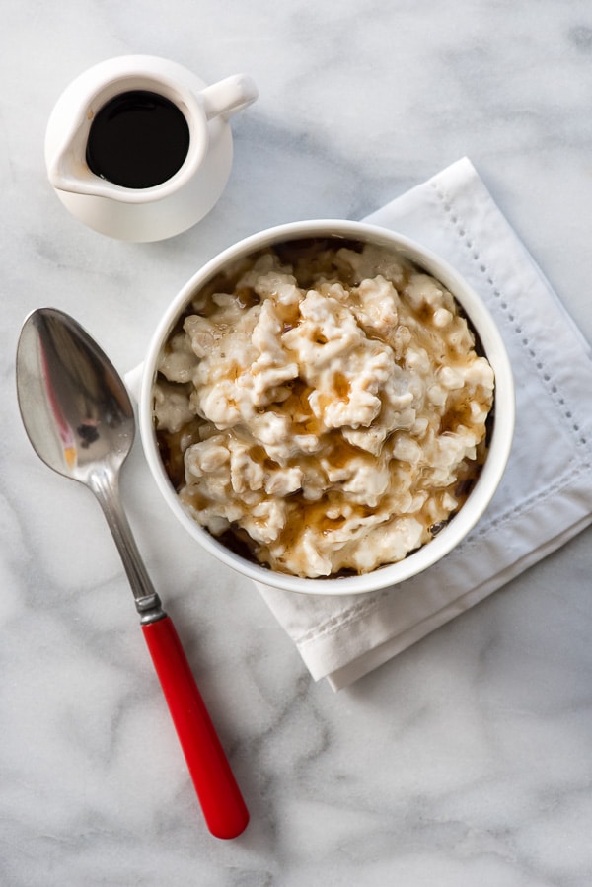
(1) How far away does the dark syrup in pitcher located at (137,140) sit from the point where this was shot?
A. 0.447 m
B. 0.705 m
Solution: A
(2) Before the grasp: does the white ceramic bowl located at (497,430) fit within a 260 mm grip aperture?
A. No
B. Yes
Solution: B
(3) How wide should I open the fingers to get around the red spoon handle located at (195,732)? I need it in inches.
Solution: 0.5 in
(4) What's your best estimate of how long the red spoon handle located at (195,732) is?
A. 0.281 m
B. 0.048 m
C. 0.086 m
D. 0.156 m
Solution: C
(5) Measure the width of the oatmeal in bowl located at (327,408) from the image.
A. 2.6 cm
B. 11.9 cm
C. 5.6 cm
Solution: B
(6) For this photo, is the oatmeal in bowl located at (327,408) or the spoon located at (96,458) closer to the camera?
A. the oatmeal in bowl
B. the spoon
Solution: A
